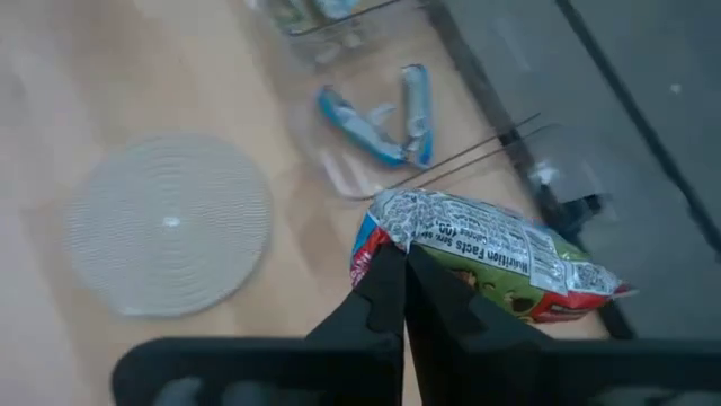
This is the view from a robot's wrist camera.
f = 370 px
Q: Which object has the greater depth, the point at (474,291) or the granola bar near (497,262)?
[A] the granola bar near (497,262)
[B] the point at (474,291)
A: A
Q: How far does the camera sit from the wrapper near (388,230)?
[A] 0.188m
[B] 0.104m
A: B
Q: Is the point at (465,318) nearer to the camera than the point at (503,40), or the other way round?
[A] the point at (465,318)
[B] the point at (503,40)
A: A
Q: How far away does the point at (258,235) sit from the point where this was shot?
[A] 0.402m
[B] 0.193m
A: A
Q: Quick sanity check: the point at (593,234) more than 0.3m out from the camera?
[A] No
[B] Yes
A: B
